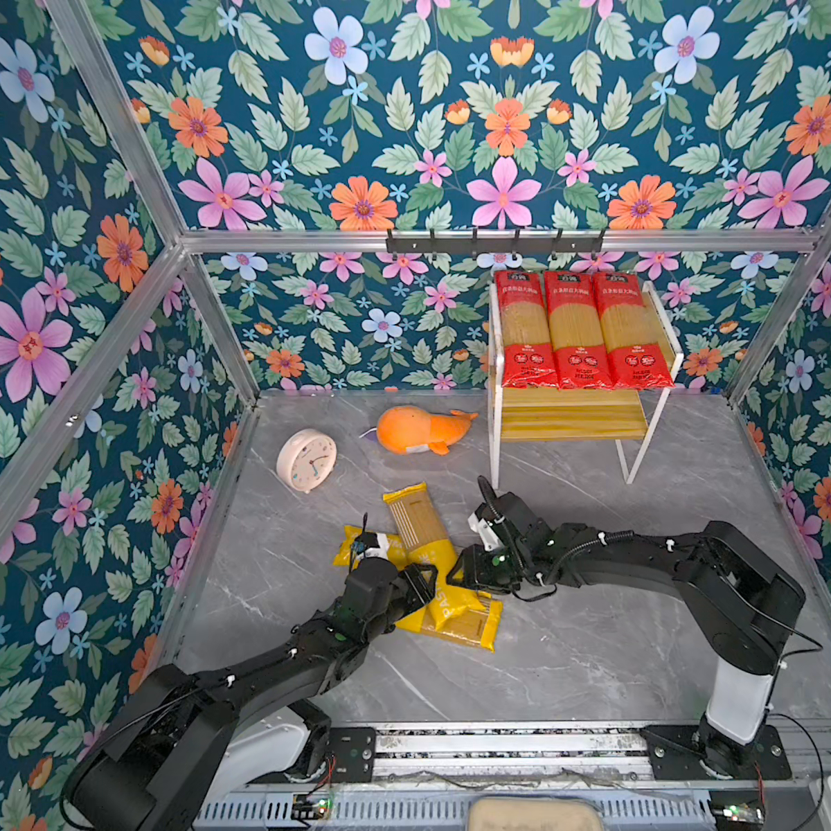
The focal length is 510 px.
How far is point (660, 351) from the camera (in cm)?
79.6
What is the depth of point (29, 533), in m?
0.668
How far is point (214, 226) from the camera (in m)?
0.939
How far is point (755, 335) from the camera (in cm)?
113.4
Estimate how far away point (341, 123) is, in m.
0.804
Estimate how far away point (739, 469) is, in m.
1.092
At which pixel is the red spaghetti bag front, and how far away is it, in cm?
(529, 361), 77.5 cm
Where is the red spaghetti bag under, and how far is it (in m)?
(575, 314), 0.854 m
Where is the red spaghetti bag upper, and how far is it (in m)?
(639, 357), 0.778 m
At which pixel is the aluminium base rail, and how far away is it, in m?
(403, 753), 0.771 m
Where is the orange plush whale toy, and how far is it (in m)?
(407, 429), 1.068 m
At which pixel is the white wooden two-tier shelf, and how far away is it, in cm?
(627, 418), 97.2 cm
